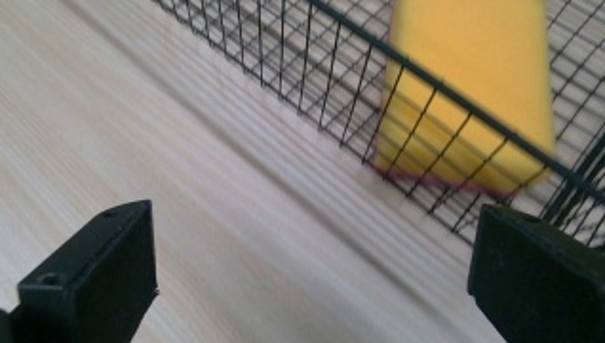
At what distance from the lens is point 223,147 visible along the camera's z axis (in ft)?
0.674

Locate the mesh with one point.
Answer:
(297,50)

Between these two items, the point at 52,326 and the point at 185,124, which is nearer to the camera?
the point at 52,326

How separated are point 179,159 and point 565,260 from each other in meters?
0.168

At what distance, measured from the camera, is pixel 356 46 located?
0.236 meters

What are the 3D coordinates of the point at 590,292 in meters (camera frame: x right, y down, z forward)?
(0.044, 0.019, 0.066)

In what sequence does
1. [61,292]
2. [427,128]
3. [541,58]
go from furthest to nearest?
[541,58], [427,128], [61,292]

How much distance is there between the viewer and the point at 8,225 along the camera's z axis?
0.593ft

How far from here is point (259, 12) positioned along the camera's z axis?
0.769 ft

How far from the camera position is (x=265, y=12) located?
243 mm

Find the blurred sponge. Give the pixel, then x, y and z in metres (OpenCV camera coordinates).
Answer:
[468, 77], at (0.073, -0.042, 0.192)

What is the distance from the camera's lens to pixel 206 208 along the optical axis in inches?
7.53

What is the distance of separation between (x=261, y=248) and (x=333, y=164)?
0.179ft

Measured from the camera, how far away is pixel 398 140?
18.1cm

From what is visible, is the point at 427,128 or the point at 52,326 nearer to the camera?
the point at 52,326

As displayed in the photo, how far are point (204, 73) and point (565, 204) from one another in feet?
0.627

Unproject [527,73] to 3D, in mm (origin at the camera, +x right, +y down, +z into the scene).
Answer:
(100, -43, 194)

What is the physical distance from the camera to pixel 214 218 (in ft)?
0.623

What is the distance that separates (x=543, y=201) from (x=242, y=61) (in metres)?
0.166
